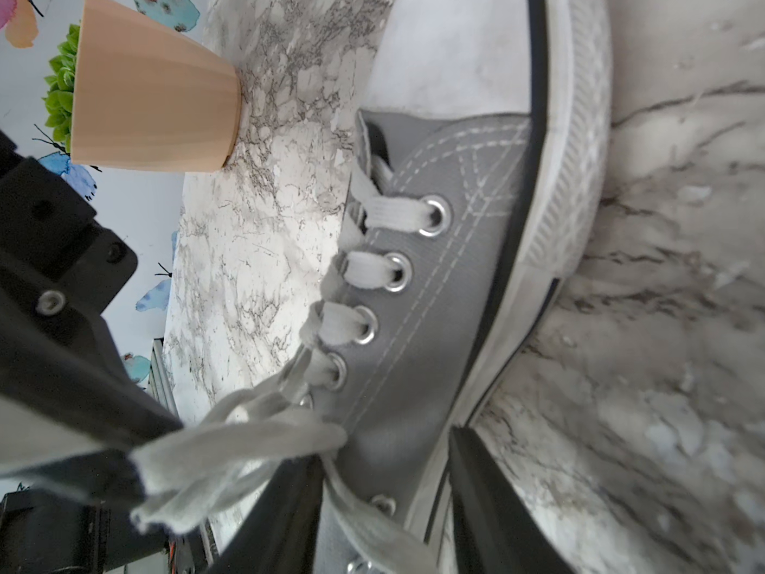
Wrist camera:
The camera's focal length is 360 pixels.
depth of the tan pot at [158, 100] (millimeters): 303
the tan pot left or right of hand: left
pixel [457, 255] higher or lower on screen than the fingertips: higher
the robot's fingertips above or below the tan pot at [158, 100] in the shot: below
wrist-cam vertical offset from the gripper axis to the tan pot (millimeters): up: 54
